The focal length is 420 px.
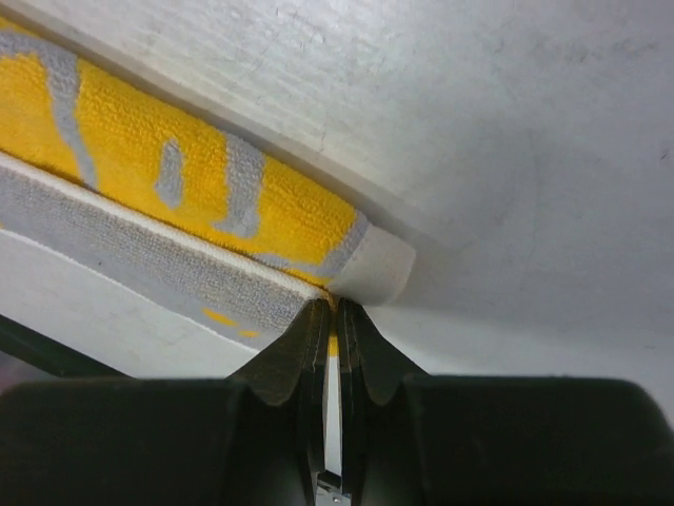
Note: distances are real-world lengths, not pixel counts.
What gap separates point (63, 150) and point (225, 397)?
0.13 m

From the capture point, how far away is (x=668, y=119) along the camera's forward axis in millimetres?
79

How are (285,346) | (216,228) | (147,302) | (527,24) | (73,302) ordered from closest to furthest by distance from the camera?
(527,24) → (285,346) → (216,228) → (147,302) → (73,302)

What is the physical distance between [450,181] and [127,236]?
109 mm

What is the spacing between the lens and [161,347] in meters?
0.27

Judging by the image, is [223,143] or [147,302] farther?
[147,302]

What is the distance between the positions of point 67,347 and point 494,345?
34.4 cm

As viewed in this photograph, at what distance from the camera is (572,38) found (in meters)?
0.07

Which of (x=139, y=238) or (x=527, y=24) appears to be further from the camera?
(x=139, y=238)

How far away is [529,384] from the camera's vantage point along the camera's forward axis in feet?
0.11

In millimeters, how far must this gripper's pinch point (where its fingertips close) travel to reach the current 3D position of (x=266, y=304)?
22

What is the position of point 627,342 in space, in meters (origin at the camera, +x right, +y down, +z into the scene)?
(0.090, 0.028, 0.127)

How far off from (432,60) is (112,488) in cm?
8.8

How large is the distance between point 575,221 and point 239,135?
9.1 cm

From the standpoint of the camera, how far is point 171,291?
15.9cm

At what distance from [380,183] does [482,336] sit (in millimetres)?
73

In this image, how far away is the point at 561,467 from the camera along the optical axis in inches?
1.14

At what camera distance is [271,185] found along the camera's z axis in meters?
0.12

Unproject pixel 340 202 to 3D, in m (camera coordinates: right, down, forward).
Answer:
(0.002, -0.014, 0.119)

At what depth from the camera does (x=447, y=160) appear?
0.10 meters

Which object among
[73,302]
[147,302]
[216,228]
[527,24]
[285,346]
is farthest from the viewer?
[73,302]

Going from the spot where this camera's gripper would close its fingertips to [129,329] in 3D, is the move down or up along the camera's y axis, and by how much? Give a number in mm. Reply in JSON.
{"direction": "down", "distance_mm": 31}

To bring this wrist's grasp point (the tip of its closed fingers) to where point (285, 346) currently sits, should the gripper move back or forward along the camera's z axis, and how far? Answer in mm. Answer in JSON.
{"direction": "back", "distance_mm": 53}

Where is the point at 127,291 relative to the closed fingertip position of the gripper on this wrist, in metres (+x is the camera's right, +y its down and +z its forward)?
(-0.107, 0.002, 0.069)

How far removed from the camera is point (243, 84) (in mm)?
104

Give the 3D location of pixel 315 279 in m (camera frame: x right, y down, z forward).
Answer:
(-0.006, 0.009, 0.138)
